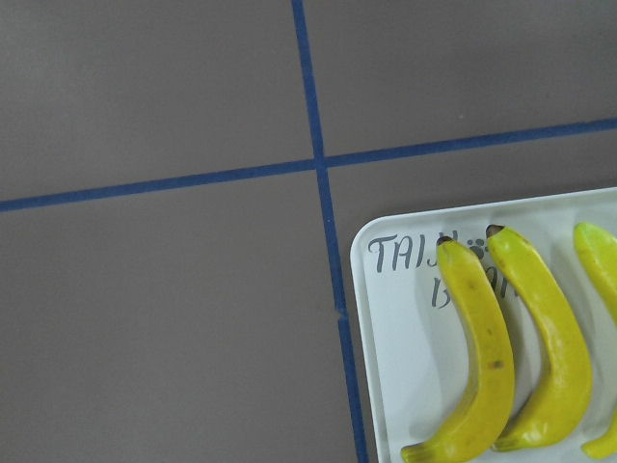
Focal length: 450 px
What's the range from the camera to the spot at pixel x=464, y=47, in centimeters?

39.5 centimeters

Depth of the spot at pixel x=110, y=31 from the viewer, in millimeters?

403 millimeters

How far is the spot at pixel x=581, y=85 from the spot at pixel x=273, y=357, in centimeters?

36.2 centimeters

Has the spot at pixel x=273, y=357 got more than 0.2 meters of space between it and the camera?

yep

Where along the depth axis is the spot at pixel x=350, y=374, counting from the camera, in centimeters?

39.6 centimeters

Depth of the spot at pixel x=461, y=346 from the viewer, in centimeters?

39.2 centimeters

